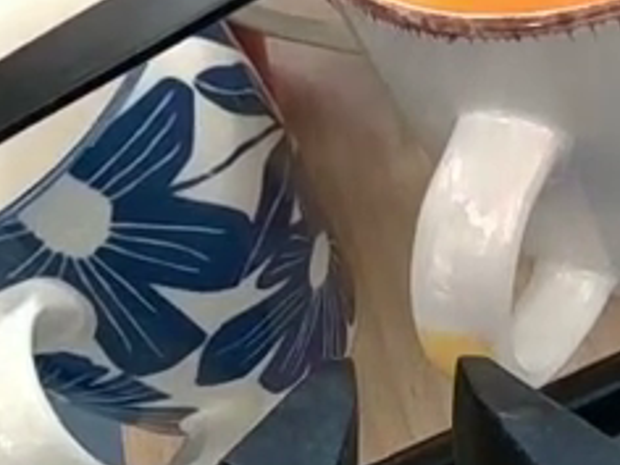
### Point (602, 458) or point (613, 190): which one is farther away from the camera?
point (613, 190)

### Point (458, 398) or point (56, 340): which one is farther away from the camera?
point (56, 340)

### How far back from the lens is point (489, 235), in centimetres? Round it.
14 centimeters

